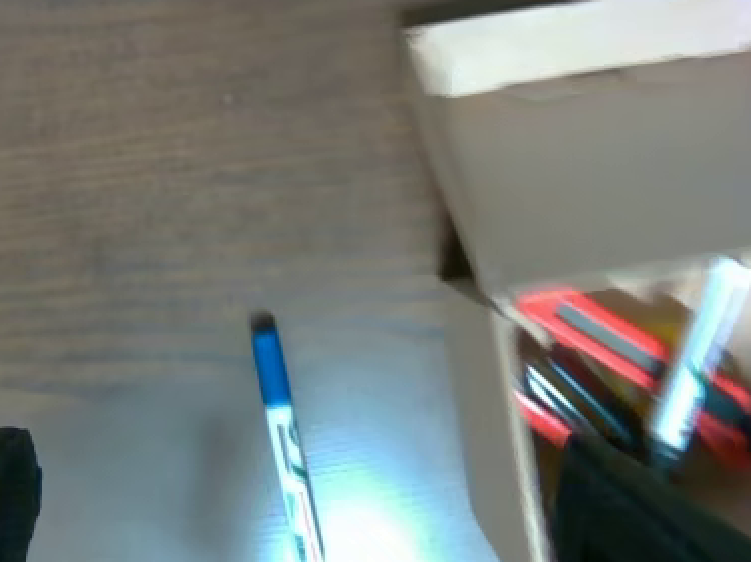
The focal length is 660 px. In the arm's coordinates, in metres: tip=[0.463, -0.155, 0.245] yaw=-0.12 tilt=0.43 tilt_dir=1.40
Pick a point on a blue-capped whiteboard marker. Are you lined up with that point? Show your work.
Blue-capped whiteboard marker: at (268, 348)
Going straight down, the gripper lands at: (272, 286)
Gap right in the picture: about -0.002 m
Gap up in the picture: about -0.031 m
Picture right, in the arm's axes = (cos(yaw), sin(yaw)) = (cos(-0.12), sin(-0.12)) = (0.993, -0.120)
Picture up, in the arm's axes = (-sin(yaw), cos(yaw)) = (0.120, 0.993)
Move = gap right * picture right + gap up * picture up = -0.002 * (0.993, -0.120) + (-0.031) * (0.120, 0.993) = (-0.006, -0.031) m
New position = tip + move = (0.463, -0.155) + (-0.006, -0.031) = (0.457, -0.186) m
Distance to move = sqrt((-0.006)^2 + (-0.031)^2) = 0.032 m
Lined up (within 0.02 m)? 0.032 >= 0.02, so no
